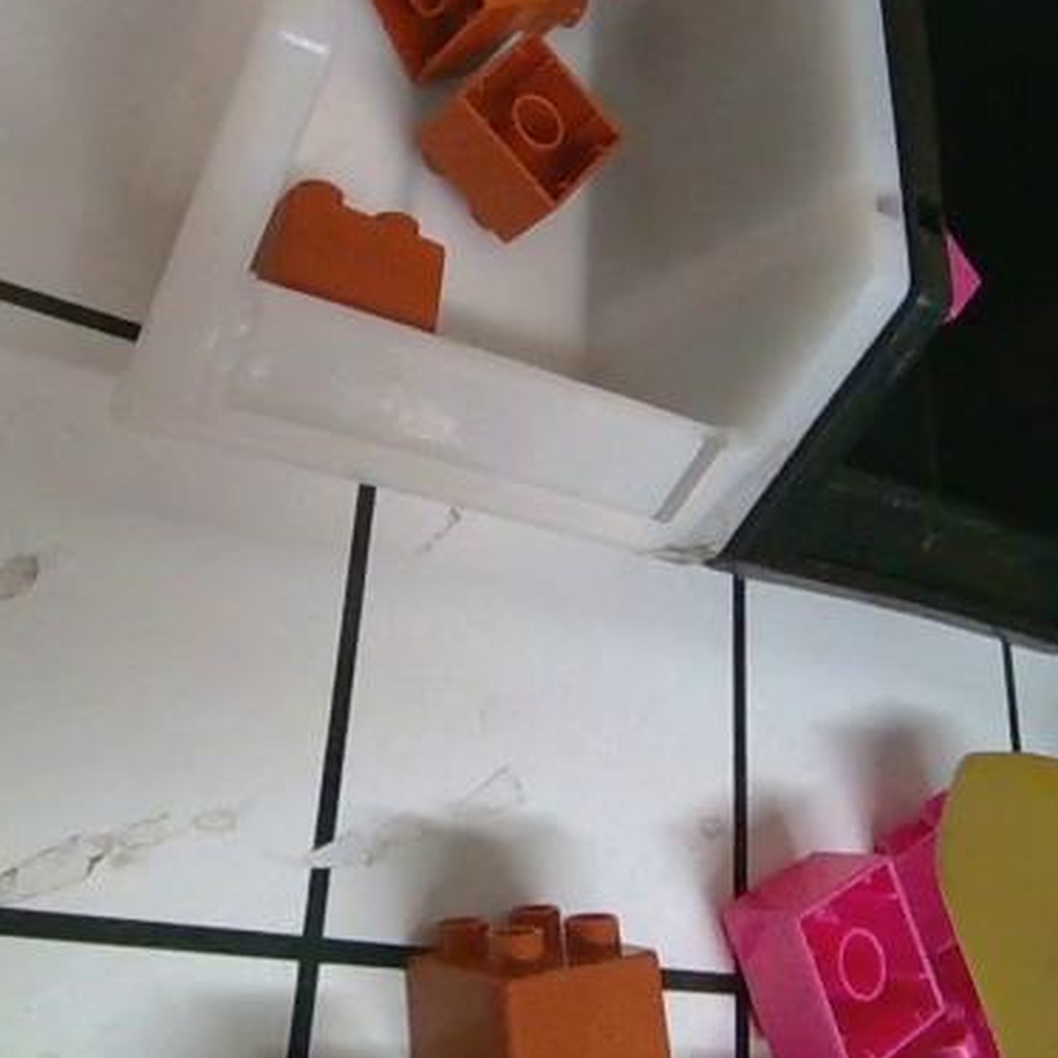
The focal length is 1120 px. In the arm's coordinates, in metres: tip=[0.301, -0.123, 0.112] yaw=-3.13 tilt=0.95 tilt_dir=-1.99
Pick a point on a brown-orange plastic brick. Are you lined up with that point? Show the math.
Brown-orange plastic brick: at (536, 994)
Going straight down, the gripper lands at: (56, 814)
Offset right in the picture ≈ 0.070 m
Offset up in the picture ≈ -0.026 m
Picture right, in the arm's axes = (cos(yaw), sin(yaw)) = (cos(-3.13), sin(-3.13)) = (-1.000, -0.012)
Picture up, in the arm's axes = (-sin(yaw), cos(yaw)) = (0.012, -1.000)
Move = offset right × picture right + offset up × picture up = 0.070 × (-1.000, -0.012) + (-0.026) × (0.012, -1.000) = (-0.070, 0.025) m
Target = tip + move = (0.301, -0.123) + (-0.070, 0.025) = (0.231, -0.098) m
Length of the move = √((-0.070)² + 0.025²) = 0.074 m
Lined up (within 0.02 m)? 0.074 ≥ 0.02, so no
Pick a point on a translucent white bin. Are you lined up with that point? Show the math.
Translucent white bin: at (632, 363)
Going straight down, the gripper lands at: (56, 814)
Offset right in the picture ≈ 0.105 m
Offset up in the picture ≈ 0.090 m
Picture right, in the arm's axes = (cos(yaw), sin(yaw)) = (cos(-3.13), sin(-3.13)) = (-1.000, -0.012)
Picture up, in the arm's axes = (-sin(yaw), cos(yaw)) = (0.012, -1.000)
Move = offset right × picture right + offset up × picture up = 0.105 × (-1.000, -0.012) + 0.090 × (0.012, -1.000) = (-0.104, -0.091) m
Target = tip + move = (0.301, -0.123) + (-0.104, -0.091) = (0.197, -0.214) m
Length of the move = √((-0.104)² + (-0.091)²) = 0.138 m
Lined up (within 0.02 m)? 0.138 ≥ 0.02, so no
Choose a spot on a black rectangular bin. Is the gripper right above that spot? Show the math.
Black rectangular bin: at (1019, 456)
Going straight down, the gripper lands at: (56, 814)
Offset right in the picture ≈ 0.227 m
Offset up in the picture ≈ 0.087 m
Picture right, in the arm's axes = (cos(yaw), sin(yaw)) = (cos(-3.13), sin(-3.13)) = (-1.000, -0.012)
Picture up, in the arm's axes = (-sin(yaw), cos(yaw)) = (0.012, -1.000)
Move = offset right × picture right + offset up × picture up = 0.227 × (-1.000, -0.012) + 0.087 × (0.012, -1.000) = (-0.226, -0.090) m
Target = tip + move = (0.301, -0.123) + (-0.226, -0.090) = (0.075, -0.213) m
Length of the move = √((-0.226)² + (-0.090)²) = 0.243 m
Lined up (within 0.02 m)? 0.243 ≥ 0.02, so no
